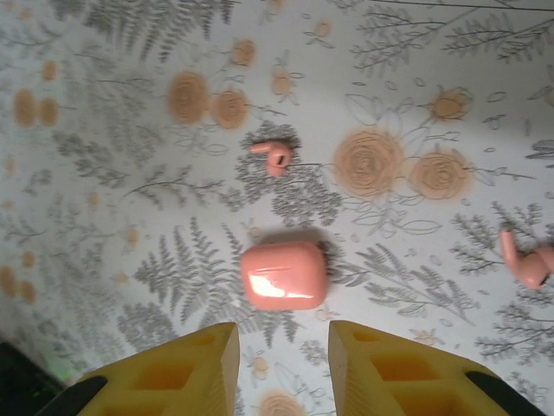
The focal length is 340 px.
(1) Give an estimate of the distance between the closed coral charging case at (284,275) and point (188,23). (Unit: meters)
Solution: 0.199
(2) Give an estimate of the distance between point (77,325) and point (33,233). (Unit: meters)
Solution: 0.112
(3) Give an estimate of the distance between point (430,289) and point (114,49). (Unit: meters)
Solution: 0.309
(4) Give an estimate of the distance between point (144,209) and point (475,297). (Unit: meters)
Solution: 0.253
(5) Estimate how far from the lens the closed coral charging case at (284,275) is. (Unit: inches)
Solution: 8.5
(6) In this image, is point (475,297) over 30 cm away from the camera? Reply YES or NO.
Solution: NO.
